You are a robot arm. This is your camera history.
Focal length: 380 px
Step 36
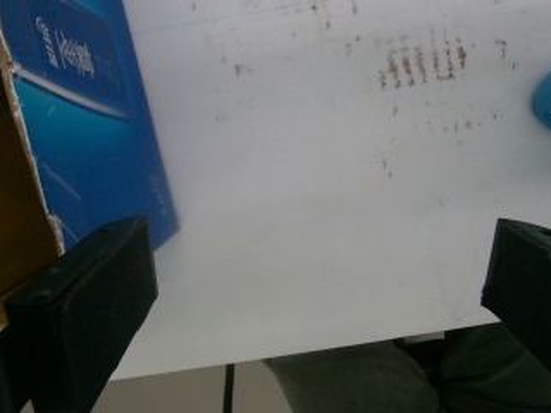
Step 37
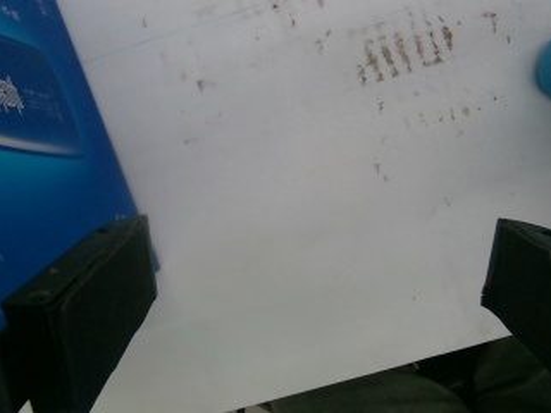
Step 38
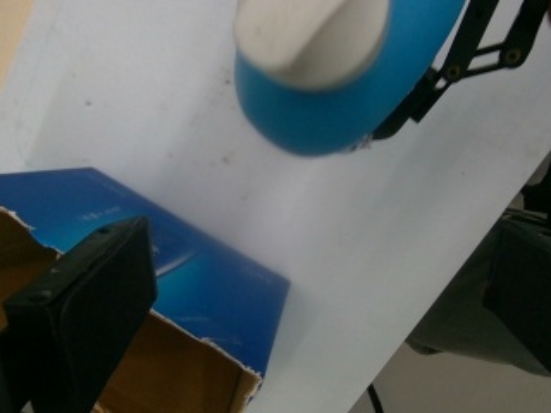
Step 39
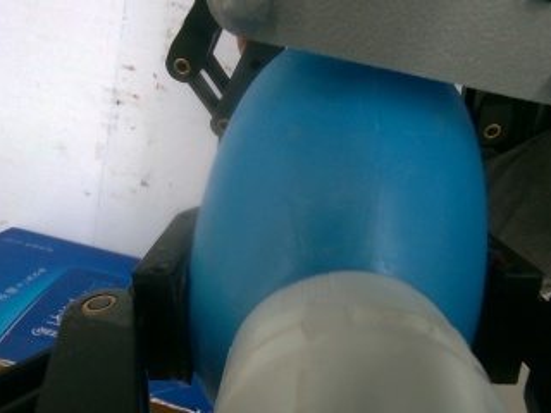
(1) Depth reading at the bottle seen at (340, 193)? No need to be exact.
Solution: approximately 68 mm
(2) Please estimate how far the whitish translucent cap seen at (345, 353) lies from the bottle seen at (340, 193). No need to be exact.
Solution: approximately 29 mm
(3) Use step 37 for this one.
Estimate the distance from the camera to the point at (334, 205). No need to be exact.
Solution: approximately 286 mm
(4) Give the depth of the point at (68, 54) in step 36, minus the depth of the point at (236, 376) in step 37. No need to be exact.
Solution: -115 mm
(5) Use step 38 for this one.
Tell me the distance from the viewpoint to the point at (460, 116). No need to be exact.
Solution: approximately 346 mm
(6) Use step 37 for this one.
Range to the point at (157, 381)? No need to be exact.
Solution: approximately 310 mm
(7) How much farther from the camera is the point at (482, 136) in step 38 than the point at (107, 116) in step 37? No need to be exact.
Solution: 69 mm
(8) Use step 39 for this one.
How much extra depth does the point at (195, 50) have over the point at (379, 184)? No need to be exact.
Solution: approximately 115 mm
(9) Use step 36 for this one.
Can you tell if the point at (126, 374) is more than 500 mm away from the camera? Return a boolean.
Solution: false
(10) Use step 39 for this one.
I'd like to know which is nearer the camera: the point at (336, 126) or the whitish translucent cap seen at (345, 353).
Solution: the whitish translucent cap seen at (345, 353)
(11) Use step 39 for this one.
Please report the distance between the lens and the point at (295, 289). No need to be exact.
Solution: approximately 63 mm
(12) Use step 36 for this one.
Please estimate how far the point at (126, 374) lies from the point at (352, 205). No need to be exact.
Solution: approximately 264 mm
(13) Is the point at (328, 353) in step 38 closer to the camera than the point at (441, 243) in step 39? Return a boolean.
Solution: false
